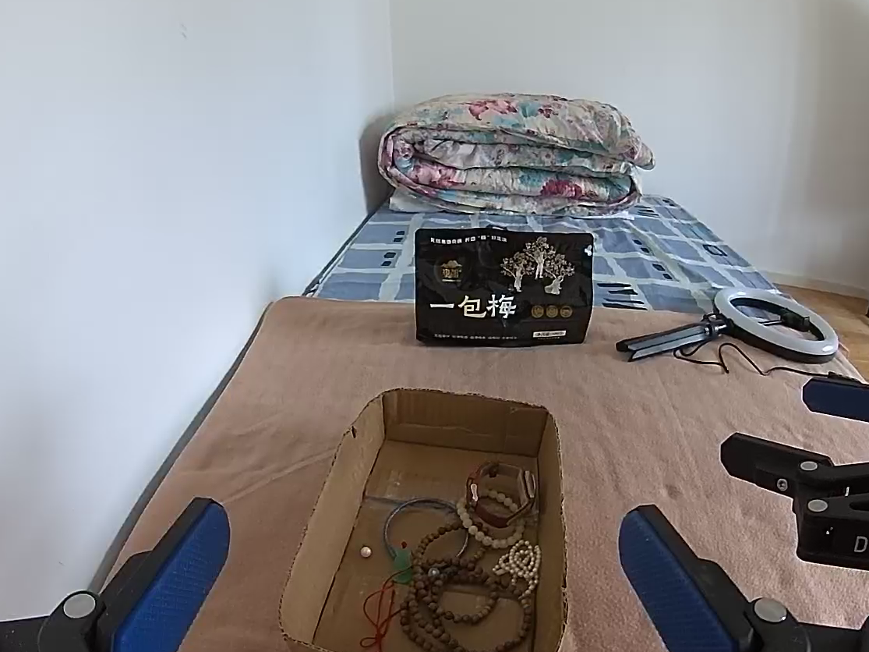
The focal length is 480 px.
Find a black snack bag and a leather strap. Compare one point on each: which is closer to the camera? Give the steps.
Black snack bag: at (506, 288), depth ≈ 60.5 cm
Leather strap: at (504, 490), depth ≈ 41.6 cm
Comparison: 41.6 < 60.5
Answer: leather strap
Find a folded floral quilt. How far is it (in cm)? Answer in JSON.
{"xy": [512, 155], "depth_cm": 115.9}
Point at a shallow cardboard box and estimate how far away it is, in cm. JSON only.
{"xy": [340, 502], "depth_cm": 37.5}
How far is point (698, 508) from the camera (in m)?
0.384
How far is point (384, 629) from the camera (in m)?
0.306
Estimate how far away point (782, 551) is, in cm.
32.5
